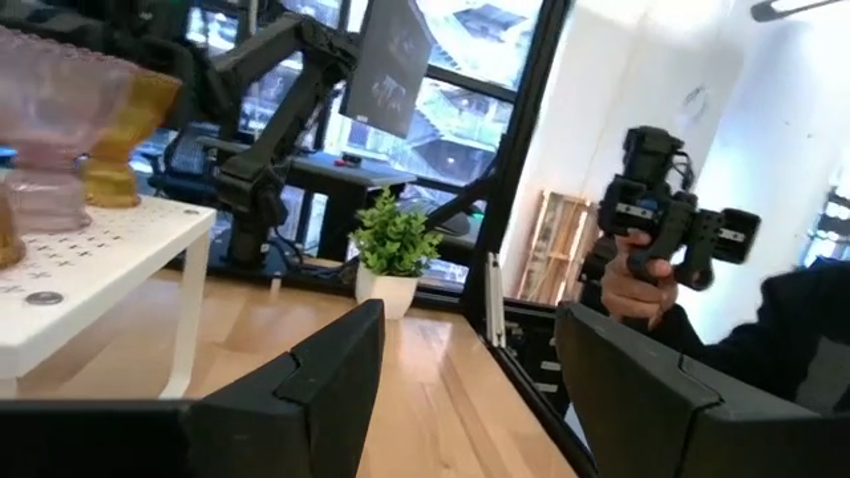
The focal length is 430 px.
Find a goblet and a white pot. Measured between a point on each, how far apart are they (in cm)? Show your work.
Goblet: pixel (110, 178), depth ≈ 28.0 cm
White pot: pixel (393, 290), depth ≈ 59.1 cm
Difference in the image plane ≈ 19.3 cm
Depth difference = 59.1 − 28.0 = 31.1 cm
Distance = √(difference in the image plane² + depth difference²) = √(19.3² + 31.1²) = 36.6 cm
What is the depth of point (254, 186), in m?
0.590
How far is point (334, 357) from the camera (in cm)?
7.2
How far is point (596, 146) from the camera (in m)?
3.144
